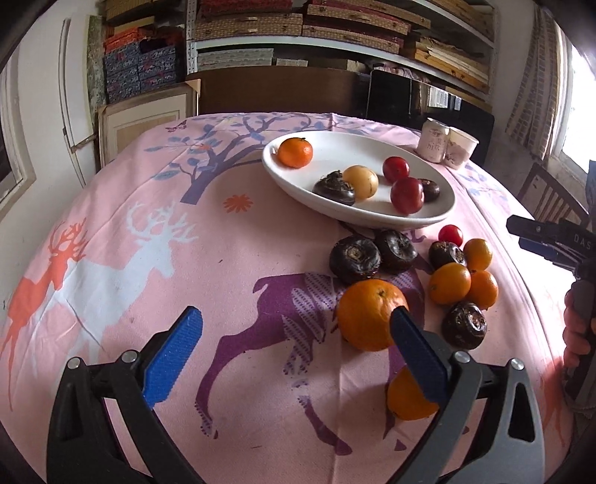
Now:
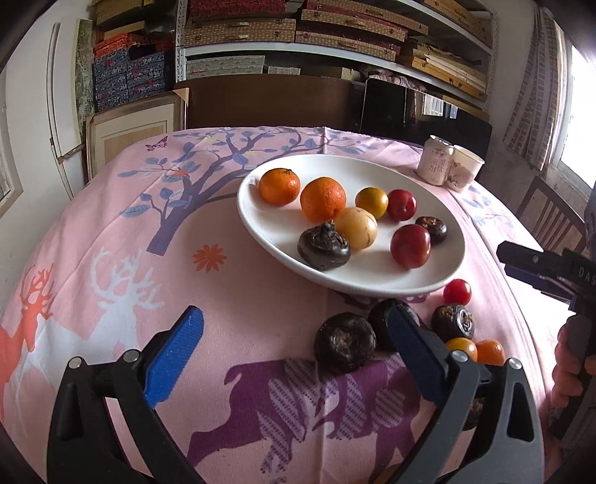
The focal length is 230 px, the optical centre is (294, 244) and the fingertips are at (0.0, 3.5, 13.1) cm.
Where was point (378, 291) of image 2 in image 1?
[379, 215]
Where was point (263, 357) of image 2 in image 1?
[286, 271]
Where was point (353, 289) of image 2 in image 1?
[359, 216]
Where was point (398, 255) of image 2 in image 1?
[397, 204]
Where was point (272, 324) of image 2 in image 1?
[293, 247]
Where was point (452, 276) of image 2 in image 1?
[443, 217]
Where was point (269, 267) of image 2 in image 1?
[288, 208]
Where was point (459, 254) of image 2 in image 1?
[450, 204]
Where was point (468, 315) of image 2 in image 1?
[460, 252]
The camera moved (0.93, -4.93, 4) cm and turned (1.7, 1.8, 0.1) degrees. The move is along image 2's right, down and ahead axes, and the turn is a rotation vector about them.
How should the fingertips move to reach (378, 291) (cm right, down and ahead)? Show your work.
In image 1: (379, 215)
Lens distortion: small
Without the rotation = (379, 215) rotated by (-1.7, -1.8, -0.1) degrees = (371, 222)
Disparity in y = 222 - 291 = -69 px
Pixels from centre = 222 - 244 = -22 px
Depth = (focal length * move down - pixels from centre * move ahead) / disparity = (230 * (-4.93) - (-22) * 4) / (-69) = (-1133.9 - (-88)) / (-69) = -1045.9 / (-69) = 15.2 cm
Right of the camera: about 5.9 cm
Down from the camera: about 3.3 cm
From the fingertips = (right, down, depth) - fingertips = (5.9, 3.3, 15.2) - (0.0, 3.5, 13.1) = (5.9, -0.2, 2.1) cm
Is that point where the fingertips would close? no
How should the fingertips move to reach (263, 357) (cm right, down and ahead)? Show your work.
In image 1: (286, 271)
Lens distortion: too large to triangulate
Depth: about 14.1 cm
Right of the camera: about -2.1 cm
Down from the camera: about 7.6 cm
From the fingertips = (right, down, depth) - fingertips = (-2.1, 7.6, 14.1) - (0.0, 3.5, 13.1) = (-2.1, 4.1, 1.0) cm
Is that point where the fingertips would close? no
